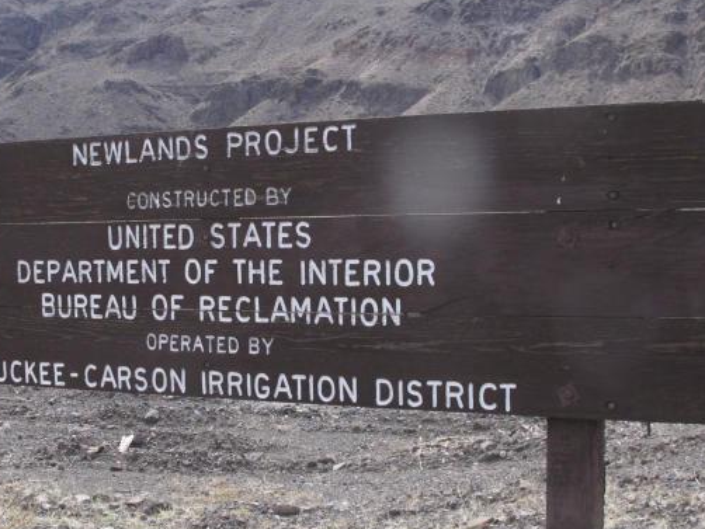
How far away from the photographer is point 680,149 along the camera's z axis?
133 inches

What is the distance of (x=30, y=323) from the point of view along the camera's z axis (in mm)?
4330

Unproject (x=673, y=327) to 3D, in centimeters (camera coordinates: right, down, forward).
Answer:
(97, 19, 339)

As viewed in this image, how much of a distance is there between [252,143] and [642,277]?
4.69ft

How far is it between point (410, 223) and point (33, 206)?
1.64m

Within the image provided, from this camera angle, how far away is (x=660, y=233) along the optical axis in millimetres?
3387

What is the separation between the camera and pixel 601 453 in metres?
3.61

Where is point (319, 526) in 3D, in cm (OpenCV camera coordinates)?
(-21, 161, 661)

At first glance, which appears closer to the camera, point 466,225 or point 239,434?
point 466,225

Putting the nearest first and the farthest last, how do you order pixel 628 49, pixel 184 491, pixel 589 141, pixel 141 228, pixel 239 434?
pixel 589 141, pixel 141 228, pixel 184 491, pixel 239 434, pixel 628 49

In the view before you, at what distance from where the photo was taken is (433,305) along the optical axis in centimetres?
367

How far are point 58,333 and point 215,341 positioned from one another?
0.74 meters

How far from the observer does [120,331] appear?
4.18 m

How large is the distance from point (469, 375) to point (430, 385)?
0.14 metres

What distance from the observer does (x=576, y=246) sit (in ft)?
11.4

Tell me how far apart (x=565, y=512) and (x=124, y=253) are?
189 centimetres

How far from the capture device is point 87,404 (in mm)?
10510

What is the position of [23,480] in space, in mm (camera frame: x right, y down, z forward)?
(-2415, 1591, 7714)

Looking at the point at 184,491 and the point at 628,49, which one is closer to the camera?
the point at 184,491

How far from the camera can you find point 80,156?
13.9ft

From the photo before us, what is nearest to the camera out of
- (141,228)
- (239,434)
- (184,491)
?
(141,228)

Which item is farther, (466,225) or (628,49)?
(628,49)

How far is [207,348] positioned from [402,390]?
0.77 metres
